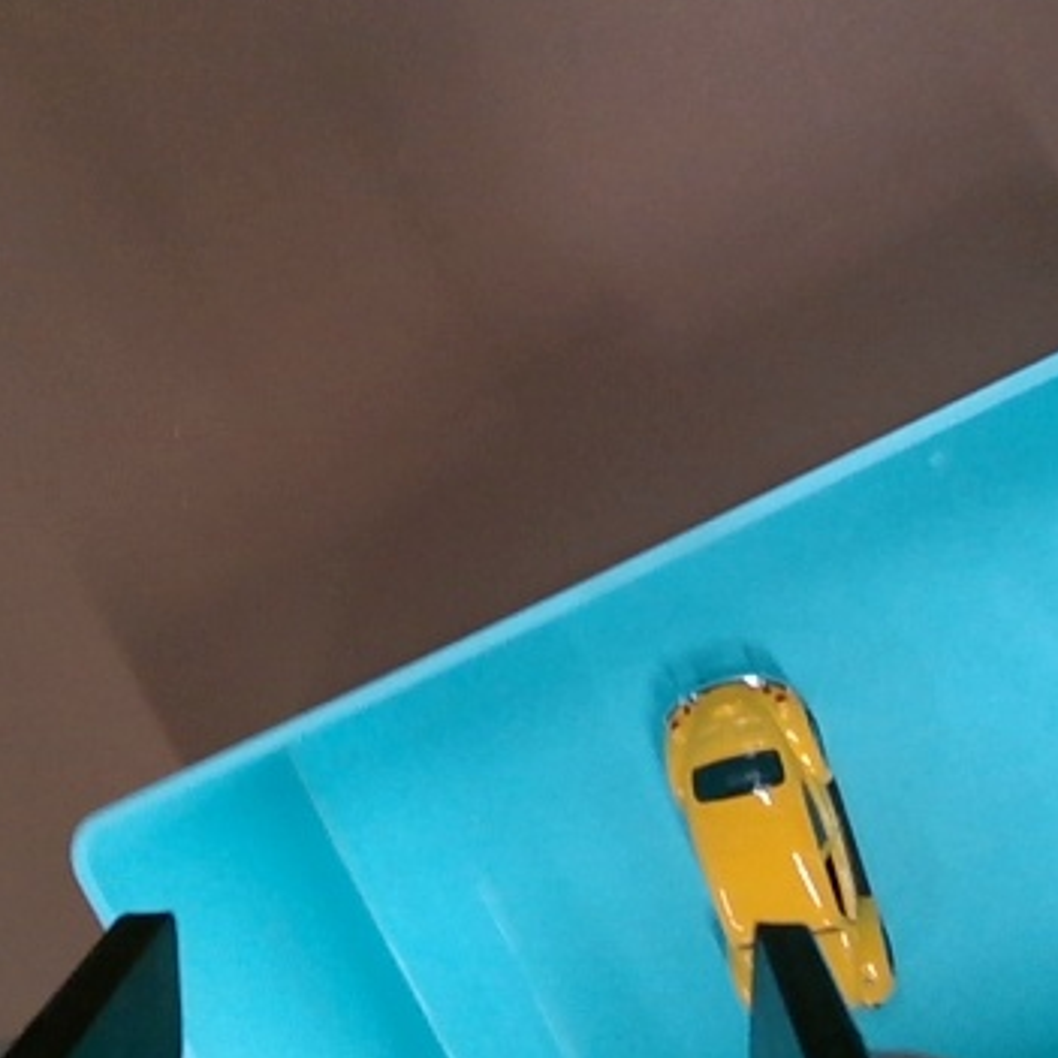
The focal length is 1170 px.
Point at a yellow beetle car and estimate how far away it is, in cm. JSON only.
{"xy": [755, 788], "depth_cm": 32.8}
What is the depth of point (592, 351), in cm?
35.2
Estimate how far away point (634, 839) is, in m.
0.376
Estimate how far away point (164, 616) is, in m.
0.403
